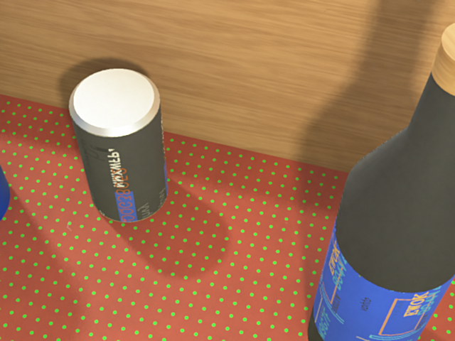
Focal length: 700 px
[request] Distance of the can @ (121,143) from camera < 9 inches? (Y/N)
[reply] N
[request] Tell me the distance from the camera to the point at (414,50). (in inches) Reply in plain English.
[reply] The point at (414,50) is at a depth of 19.4 inches.
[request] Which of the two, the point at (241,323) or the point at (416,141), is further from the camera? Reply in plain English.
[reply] From the camera's viewpoint, the farther of the point at (241,323) and the point at (416,141) is the point at (241,323).
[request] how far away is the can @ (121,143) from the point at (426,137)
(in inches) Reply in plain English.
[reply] Going straight from the point at (426,137) to the can @ (121,143) covers 9.6 inches.
